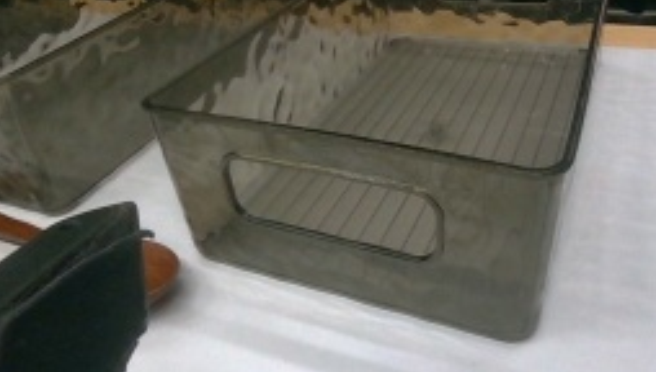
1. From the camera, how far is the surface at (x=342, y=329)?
21.2 cm
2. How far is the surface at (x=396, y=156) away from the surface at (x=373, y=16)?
24.6 cm
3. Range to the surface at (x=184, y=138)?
21.0 cm
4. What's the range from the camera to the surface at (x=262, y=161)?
19.8 cm
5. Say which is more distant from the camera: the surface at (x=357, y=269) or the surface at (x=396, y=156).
The surface at (x=357, y=269)
